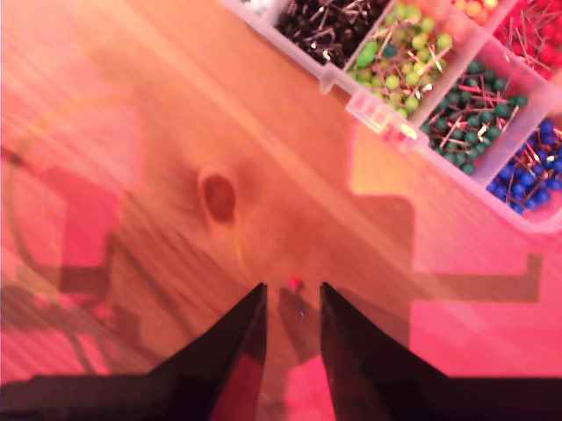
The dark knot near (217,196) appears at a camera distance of 13.4 centimeters.
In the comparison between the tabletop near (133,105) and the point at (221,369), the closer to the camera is the point at (221,369).
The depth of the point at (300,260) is 13.7 centimeters.
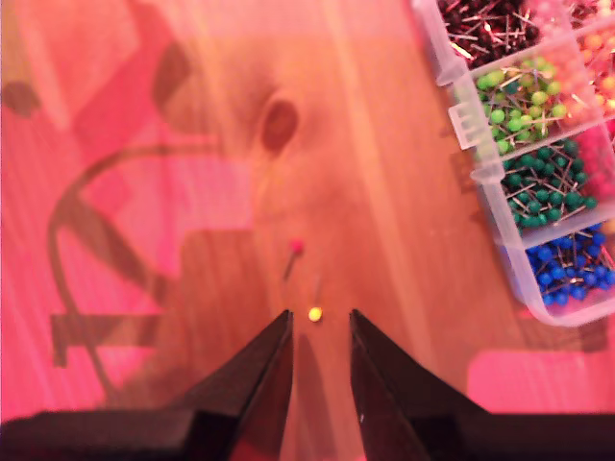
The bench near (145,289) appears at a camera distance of 14.4 centimeters.
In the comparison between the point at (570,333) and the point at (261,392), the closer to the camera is the point at (261,392).
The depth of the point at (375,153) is 13.8 centimeters.
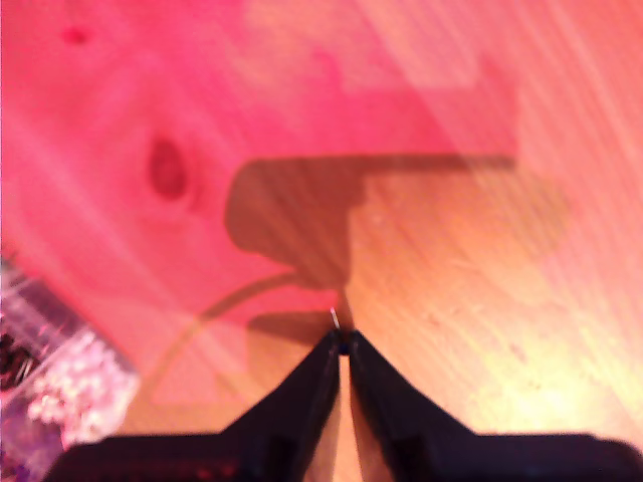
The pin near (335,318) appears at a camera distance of 13.3 centimeters.
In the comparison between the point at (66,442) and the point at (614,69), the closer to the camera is the point at (614,69).
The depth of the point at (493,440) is 5.6 centimeters.
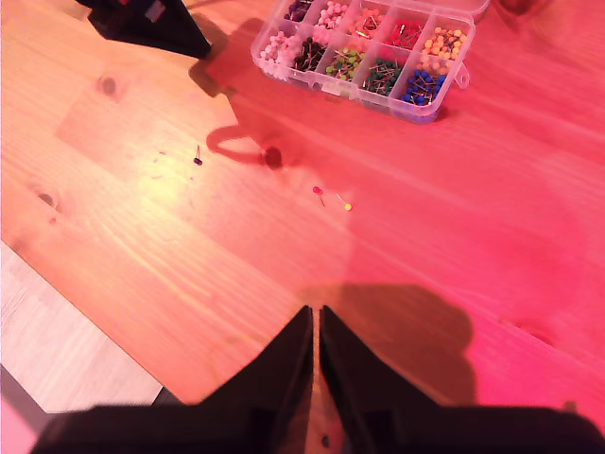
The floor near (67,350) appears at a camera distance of 107.5 centimeters.
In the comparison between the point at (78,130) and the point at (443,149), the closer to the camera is the point at (443,149).
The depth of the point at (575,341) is 19.9 centimeters.
